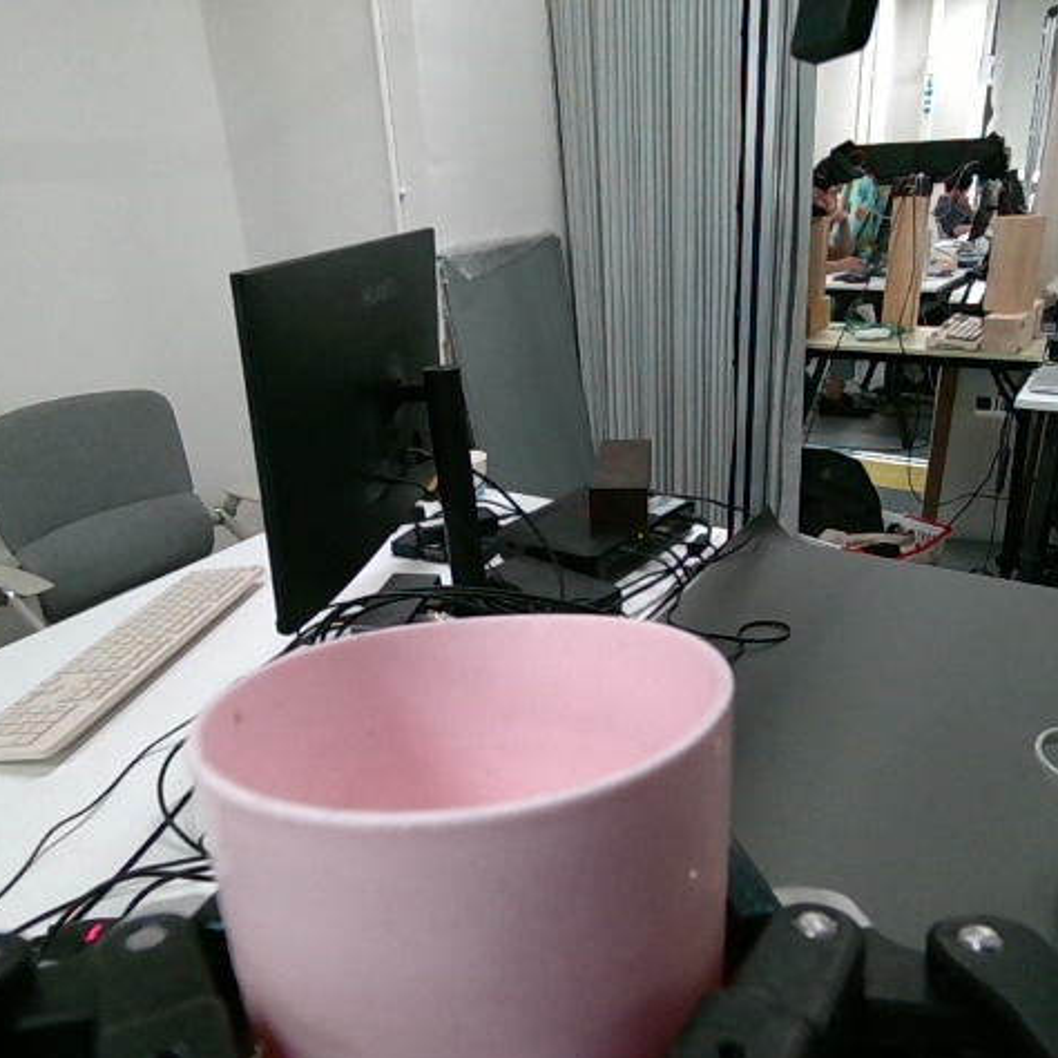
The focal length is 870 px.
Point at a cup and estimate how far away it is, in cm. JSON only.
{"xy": [465, 815], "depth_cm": 8.8}
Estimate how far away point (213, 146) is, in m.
2.398
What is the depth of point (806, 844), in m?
0.707
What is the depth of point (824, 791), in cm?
76.6
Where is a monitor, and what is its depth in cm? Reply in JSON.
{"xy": [338, 324], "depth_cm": 83.2}
